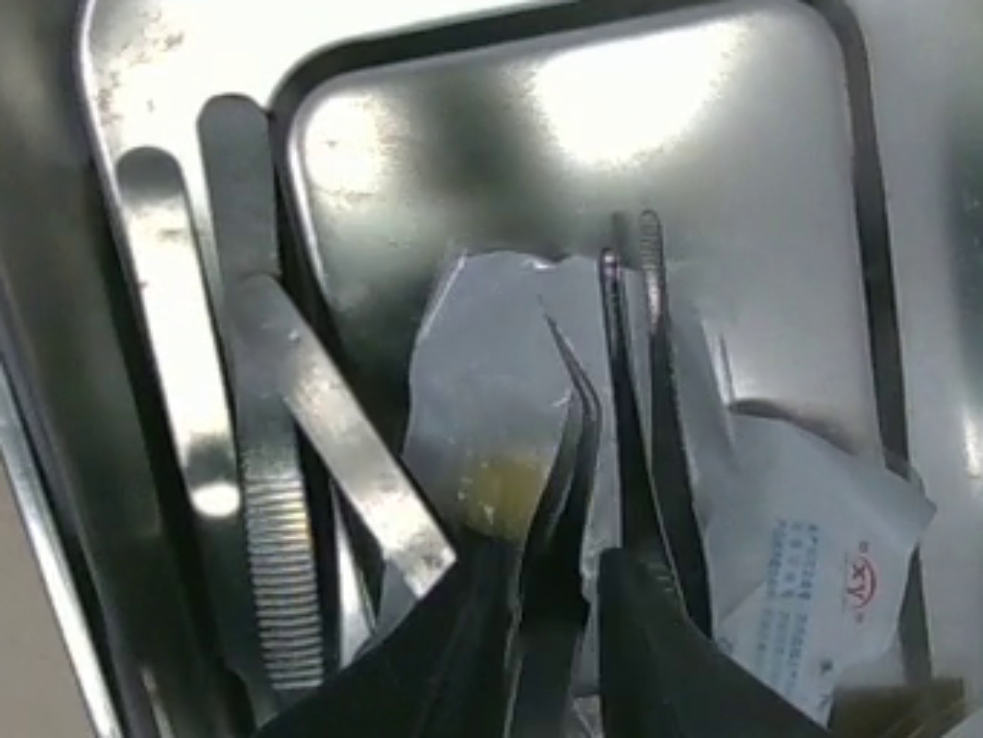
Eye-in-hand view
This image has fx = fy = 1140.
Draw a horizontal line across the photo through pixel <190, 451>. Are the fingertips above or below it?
Below
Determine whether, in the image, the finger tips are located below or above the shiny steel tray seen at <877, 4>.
Below
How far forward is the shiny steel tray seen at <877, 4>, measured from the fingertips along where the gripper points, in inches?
3.2 in
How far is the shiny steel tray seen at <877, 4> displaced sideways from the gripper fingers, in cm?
Right: 5.0 cm
